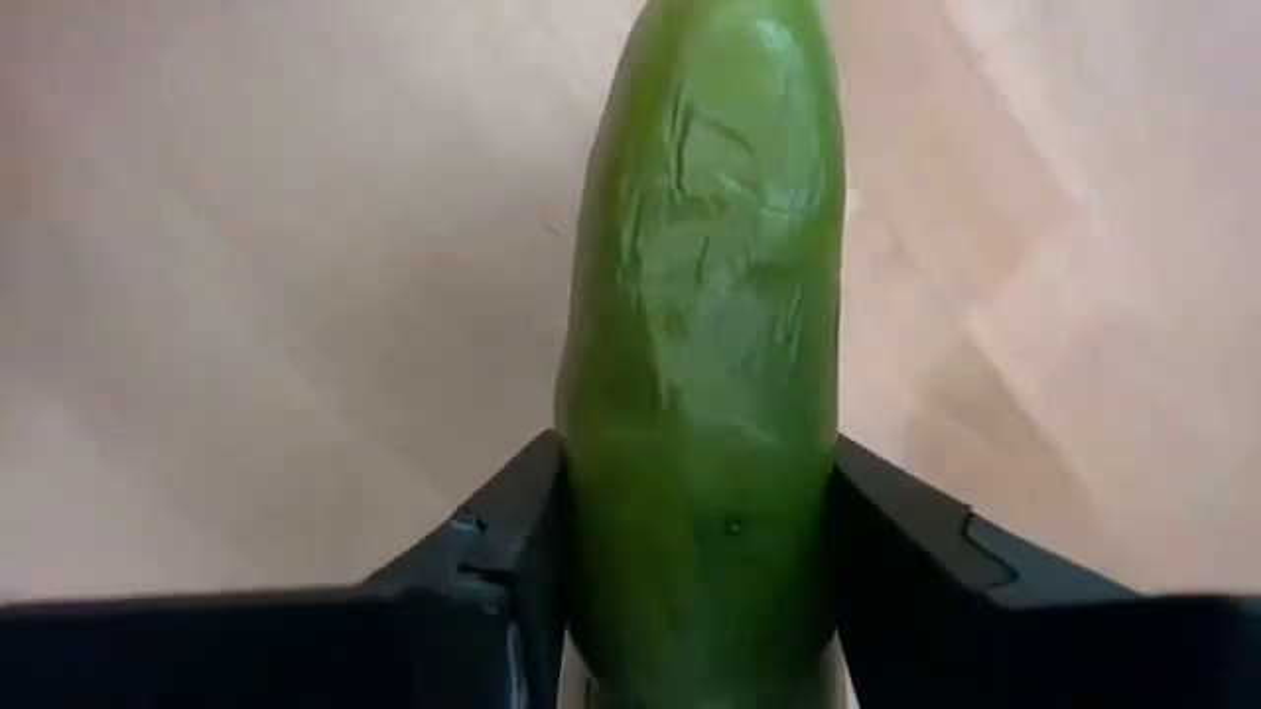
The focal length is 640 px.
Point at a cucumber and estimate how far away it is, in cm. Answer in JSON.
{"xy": [698, 367], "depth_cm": 8.2}
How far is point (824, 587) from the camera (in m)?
0.089
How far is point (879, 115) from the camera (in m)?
0.176
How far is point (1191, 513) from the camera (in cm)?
22.0
